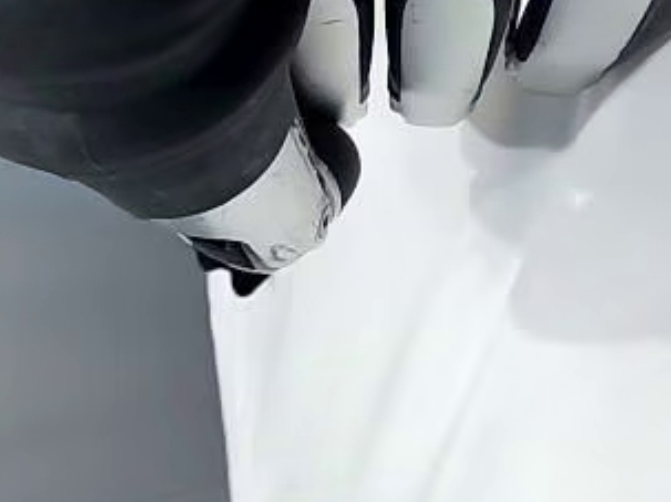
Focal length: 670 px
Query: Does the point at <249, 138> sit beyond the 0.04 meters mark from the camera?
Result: Yes.
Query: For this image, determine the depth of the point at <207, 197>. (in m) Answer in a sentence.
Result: The point at <207, 197> lies at roughly 0.085 meters from the camera.
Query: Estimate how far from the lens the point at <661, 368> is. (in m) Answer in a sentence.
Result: Along the camera's viewing axis, the point at <661, 368> is 0.119 meters out.
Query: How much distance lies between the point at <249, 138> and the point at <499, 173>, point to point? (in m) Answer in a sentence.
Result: The vector from the point at <249, 138> to the point at <499, 173> has a length of 0.095 meters.
